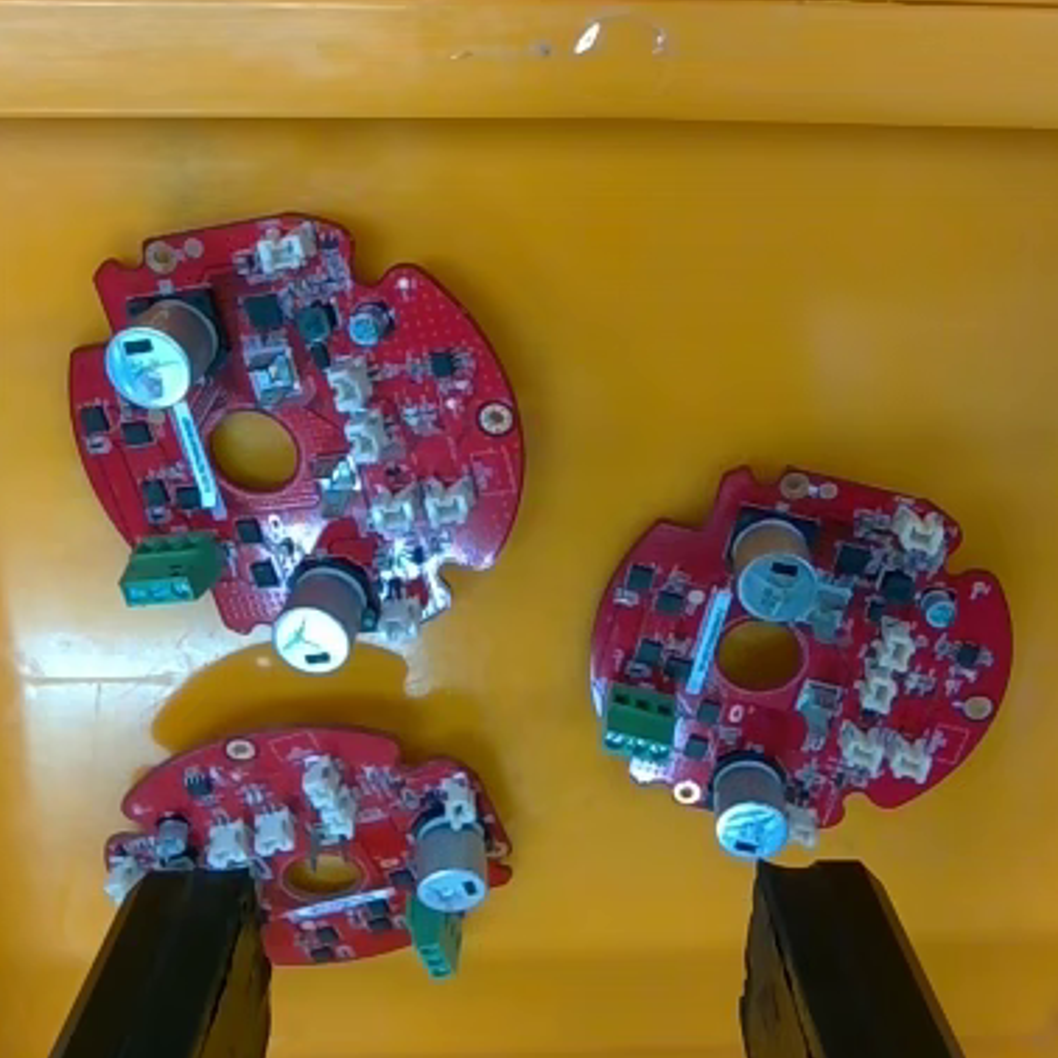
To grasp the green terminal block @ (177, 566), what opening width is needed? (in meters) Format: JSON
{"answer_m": 0.019}

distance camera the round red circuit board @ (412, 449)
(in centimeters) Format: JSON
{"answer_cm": 21.6}

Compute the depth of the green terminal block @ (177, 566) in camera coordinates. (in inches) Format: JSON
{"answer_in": 8.7}

